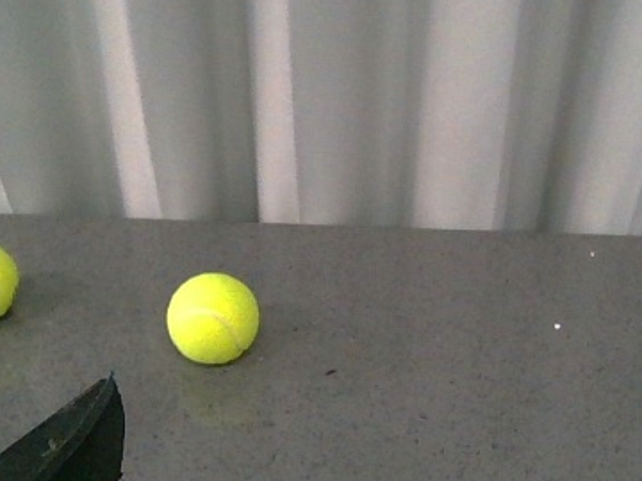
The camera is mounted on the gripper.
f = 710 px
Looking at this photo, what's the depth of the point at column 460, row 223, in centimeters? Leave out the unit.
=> 72.2
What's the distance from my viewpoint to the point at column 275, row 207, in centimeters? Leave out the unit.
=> 72.7
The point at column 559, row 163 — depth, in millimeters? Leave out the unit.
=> 706
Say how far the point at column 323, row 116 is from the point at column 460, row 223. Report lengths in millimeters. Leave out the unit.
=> 181
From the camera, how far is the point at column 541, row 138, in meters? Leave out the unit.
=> 0.691
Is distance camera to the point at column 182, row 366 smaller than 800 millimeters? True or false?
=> True
